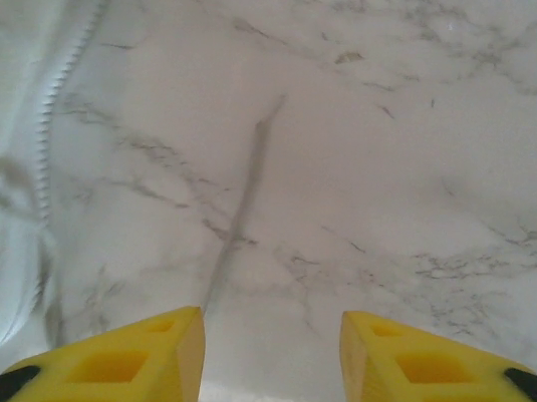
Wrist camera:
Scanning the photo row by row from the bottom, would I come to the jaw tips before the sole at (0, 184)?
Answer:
yes
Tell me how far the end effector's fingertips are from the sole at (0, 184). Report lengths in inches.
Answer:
5.4 in
